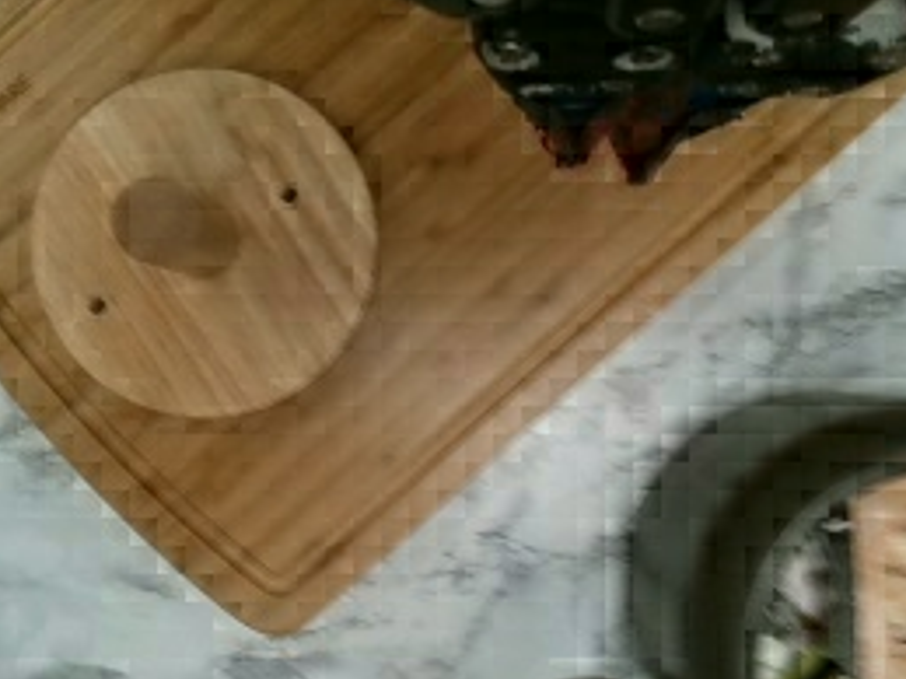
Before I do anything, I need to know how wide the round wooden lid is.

About 14.1 centimeters, judging by the image.

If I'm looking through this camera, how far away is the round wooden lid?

Around 38.1 centimeters.

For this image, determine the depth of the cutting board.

45.6 centimeters or so.

